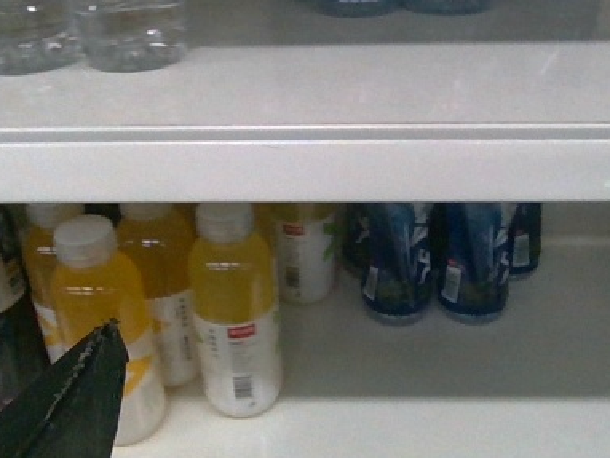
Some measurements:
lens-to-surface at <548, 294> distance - 0.67 metres
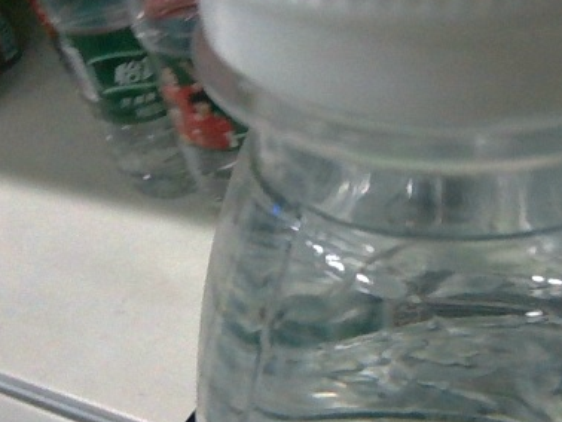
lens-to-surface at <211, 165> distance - 0.31 metres
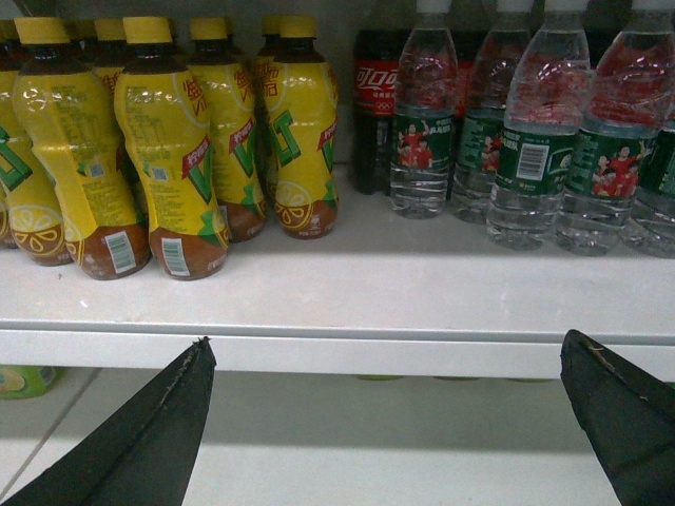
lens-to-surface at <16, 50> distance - 0.33 metres
